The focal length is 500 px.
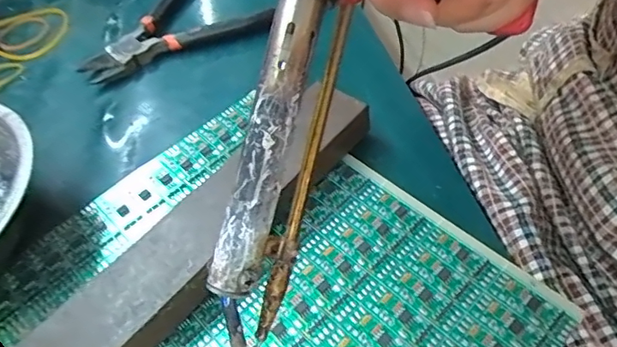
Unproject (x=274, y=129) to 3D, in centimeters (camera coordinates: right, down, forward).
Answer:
(-0.9, -1.2, 13.5)

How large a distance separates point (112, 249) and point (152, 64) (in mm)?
127

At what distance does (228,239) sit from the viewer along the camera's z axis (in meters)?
0.14

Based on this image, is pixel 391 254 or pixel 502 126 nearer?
pixel 391 254

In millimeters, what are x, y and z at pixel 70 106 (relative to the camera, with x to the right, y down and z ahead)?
(-135, -38, 297)

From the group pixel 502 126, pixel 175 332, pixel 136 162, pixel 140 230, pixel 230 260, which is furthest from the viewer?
pixel 502 126

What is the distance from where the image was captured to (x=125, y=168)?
259 millimetres

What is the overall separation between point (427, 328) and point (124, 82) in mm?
222

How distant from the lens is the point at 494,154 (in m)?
0.29

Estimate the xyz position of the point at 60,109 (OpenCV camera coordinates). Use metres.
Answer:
(-0.141, -0.037, 0.298)

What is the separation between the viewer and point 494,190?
0.27 meters

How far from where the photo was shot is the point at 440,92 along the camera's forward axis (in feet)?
1.08

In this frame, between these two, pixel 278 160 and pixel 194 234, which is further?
pixel 194 234

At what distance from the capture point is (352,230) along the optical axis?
21.9 cm

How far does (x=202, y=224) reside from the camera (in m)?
0.21

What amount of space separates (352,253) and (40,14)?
0.960ft

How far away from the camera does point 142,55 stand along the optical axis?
30.7 centimetres

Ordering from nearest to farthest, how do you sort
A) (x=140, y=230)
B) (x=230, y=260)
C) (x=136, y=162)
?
1. (x=230, y=260)
2. (x=140, y=230)
3. (x=136, y=162)

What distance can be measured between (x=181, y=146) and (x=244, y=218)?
0.14 meters

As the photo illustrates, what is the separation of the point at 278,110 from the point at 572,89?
0.20m

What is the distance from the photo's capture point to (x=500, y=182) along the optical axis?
27.8 cm

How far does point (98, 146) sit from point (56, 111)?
5.0cm

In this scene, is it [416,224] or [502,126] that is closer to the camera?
[416,224]
